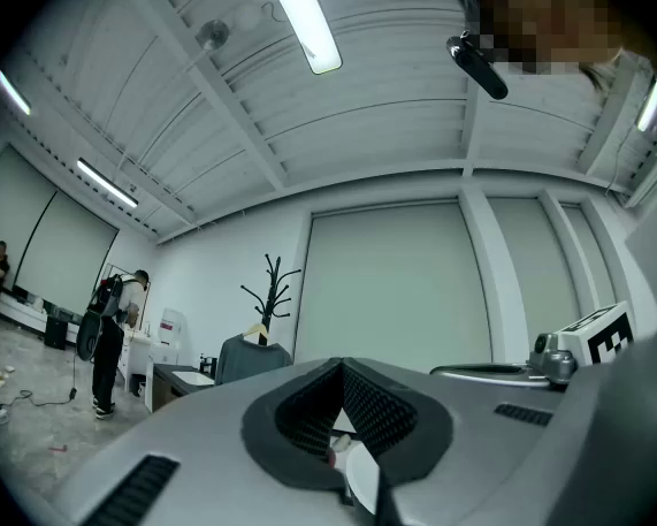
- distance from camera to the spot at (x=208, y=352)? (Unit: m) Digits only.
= 1.62
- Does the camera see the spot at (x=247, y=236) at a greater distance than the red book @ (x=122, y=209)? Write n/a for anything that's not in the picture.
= n/a
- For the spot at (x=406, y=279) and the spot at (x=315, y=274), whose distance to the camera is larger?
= spot at (x=315, y=274)
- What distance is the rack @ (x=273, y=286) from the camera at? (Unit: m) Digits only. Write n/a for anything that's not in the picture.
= 1.17
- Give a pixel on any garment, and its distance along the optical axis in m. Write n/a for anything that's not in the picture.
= (x=253, y=359), 0.88 m
